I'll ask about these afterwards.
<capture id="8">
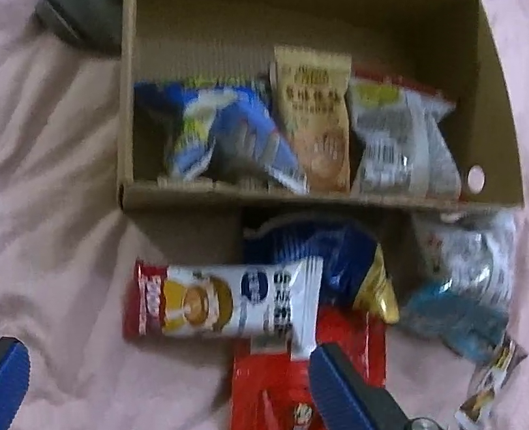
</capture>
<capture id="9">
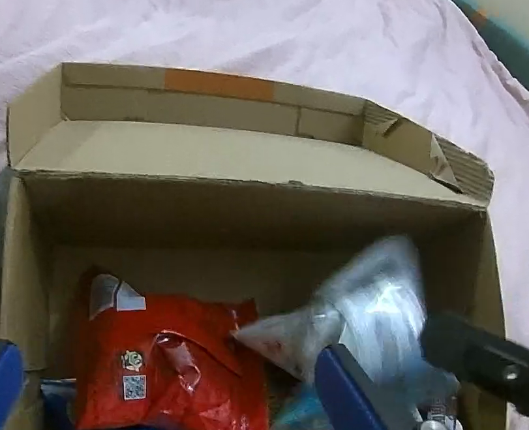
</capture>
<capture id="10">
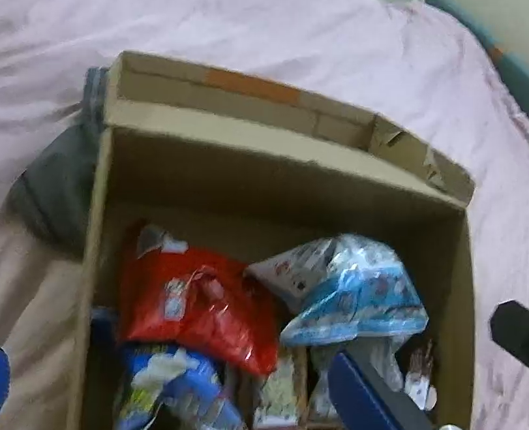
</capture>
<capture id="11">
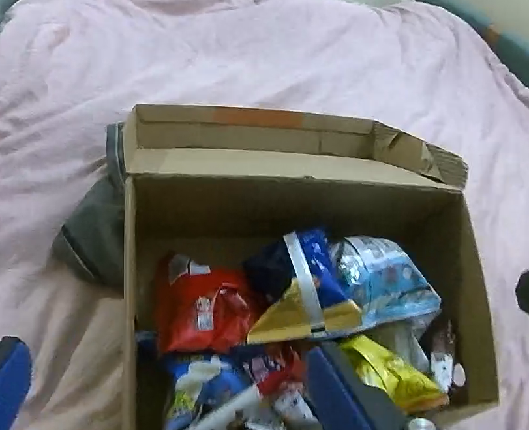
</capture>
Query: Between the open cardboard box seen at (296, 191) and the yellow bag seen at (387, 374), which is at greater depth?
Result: The open cardboard box
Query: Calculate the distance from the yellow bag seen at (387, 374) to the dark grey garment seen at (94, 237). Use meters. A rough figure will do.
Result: About 0.27 m
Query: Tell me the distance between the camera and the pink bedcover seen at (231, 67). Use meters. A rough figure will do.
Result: About 0.73 m
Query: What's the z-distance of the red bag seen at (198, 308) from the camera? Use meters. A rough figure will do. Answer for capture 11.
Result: About 0.26 m
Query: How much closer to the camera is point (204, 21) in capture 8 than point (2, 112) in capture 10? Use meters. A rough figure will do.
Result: 0.04 m
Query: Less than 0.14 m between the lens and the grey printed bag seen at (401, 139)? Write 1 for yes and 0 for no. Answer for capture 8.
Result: 0
